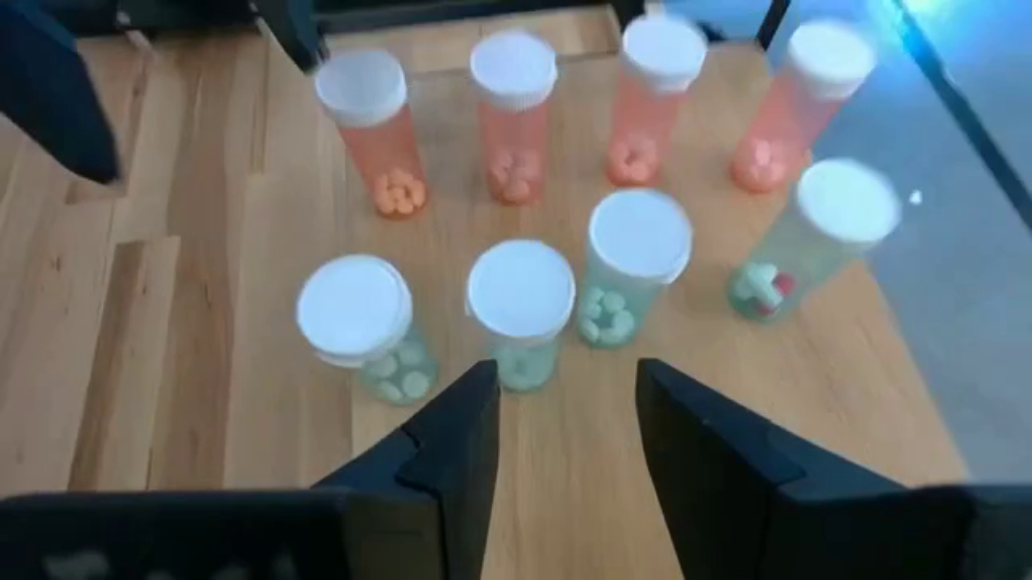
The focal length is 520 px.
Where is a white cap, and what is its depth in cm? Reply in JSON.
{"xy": [357, 298], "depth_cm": 12.4}
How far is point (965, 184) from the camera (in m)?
1.407
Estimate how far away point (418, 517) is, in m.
0.051
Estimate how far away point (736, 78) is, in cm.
24.0
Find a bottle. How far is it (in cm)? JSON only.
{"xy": [360, 79], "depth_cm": 15.5}
